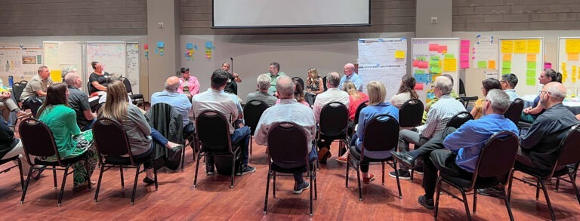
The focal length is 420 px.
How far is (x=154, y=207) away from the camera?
12.2ft

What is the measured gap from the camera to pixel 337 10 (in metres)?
9.26

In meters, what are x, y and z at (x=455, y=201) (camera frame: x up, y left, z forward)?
(-0.82, -1.49, 3.82)

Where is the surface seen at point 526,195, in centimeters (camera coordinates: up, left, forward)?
(-81, -224, 400)

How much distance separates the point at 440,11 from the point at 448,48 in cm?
118

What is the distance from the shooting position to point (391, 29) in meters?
9.43

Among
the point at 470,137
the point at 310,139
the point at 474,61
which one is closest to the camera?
the point at 470,137

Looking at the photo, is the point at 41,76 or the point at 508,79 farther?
the point at 41,76

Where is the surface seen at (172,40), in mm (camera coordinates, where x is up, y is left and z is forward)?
(1676, 2803, 10102)

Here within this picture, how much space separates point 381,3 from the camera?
9438mm

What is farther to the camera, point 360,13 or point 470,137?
point 360,13

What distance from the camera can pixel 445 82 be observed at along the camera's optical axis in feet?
13.6

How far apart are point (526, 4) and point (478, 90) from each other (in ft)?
6.48

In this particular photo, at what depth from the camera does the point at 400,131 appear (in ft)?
15.3

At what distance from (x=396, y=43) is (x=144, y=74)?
623cm

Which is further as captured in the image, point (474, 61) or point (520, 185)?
point (474, 61)

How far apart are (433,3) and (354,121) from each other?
506cm

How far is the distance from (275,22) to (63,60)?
5.16m

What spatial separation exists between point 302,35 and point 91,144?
6489mm

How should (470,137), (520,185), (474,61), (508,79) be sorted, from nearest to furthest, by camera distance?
(470,137) < (520,185) < (508,79) < (474,61)

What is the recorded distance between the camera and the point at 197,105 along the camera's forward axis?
14.5 feet

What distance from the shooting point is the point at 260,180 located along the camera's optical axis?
452 cm

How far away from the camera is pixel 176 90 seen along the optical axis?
4.95 meters
